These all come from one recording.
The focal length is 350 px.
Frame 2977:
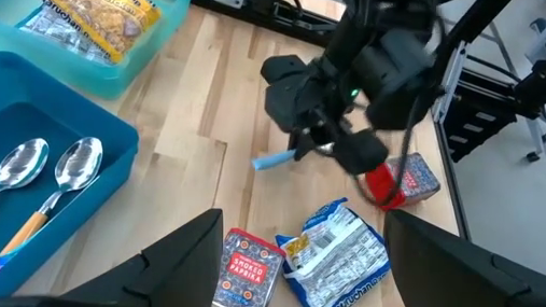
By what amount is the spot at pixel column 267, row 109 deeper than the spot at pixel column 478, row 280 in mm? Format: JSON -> {"estimate_mm": 319}
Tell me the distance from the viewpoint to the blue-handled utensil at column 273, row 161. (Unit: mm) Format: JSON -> {"estimate_mm": 454}
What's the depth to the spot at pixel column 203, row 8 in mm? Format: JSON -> {"estimate_mm": 626}
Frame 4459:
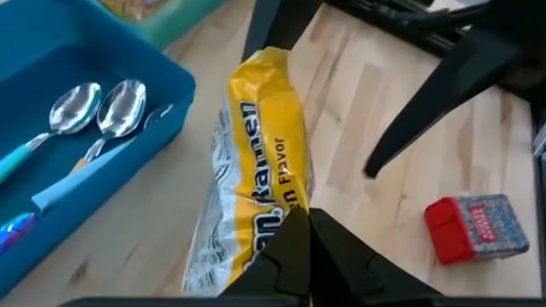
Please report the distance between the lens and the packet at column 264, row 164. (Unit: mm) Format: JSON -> {"estimate_mm": 110}
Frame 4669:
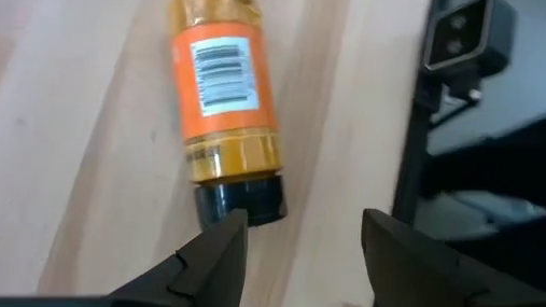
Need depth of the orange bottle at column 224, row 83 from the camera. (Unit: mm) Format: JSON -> {"estimate_mm": 156}
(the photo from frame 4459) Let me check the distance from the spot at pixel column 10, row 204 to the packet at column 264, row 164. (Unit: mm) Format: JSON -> {"estimate_mm": 289}
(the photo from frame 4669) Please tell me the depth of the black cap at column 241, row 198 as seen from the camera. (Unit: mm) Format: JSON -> {"estimate_mm": 154}
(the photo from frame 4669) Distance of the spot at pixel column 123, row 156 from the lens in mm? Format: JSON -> {"estimate_mm": 180}
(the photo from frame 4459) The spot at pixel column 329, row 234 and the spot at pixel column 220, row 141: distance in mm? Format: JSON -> {"estimate_mm": 54}
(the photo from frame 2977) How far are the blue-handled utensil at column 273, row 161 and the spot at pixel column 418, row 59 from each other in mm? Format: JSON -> {"estimate_mm": 224}
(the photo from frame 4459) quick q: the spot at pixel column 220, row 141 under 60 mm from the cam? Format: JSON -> {"estimate": false}
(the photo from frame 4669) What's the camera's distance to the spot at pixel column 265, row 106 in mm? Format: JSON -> {"estimate_mm": 166}
